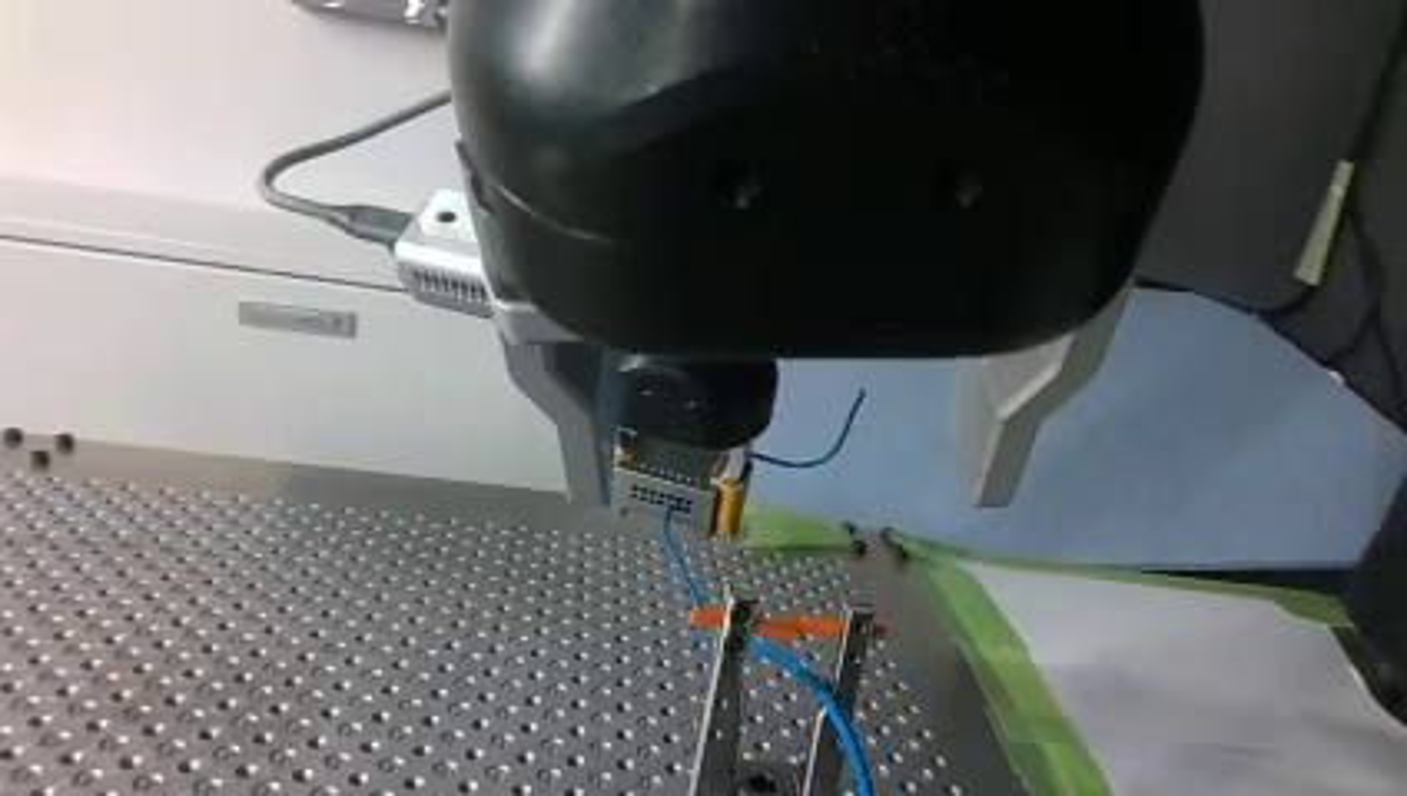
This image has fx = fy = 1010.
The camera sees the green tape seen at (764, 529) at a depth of 65.8 centimeters.
